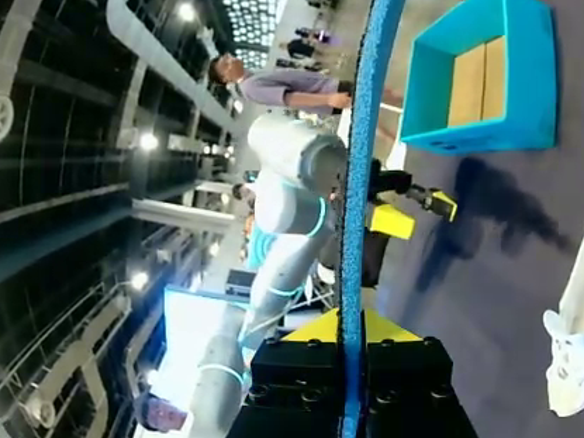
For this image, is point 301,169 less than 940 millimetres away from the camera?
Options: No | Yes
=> Yes
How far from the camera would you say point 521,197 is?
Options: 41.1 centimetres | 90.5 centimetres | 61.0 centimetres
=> 41.1 centimetres
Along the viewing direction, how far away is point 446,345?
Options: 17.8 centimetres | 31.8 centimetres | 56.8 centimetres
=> 56.8 centimetres
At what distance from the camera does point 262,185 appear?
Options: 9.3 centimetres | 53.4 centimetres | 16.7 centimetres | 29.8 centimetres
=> 53.4 centimetres
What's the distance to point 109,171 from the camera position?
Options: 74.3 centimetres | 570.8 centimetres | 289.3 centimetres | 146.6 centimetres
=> 570.8 centimetres
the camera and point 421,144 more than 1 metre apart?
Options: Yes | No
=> No
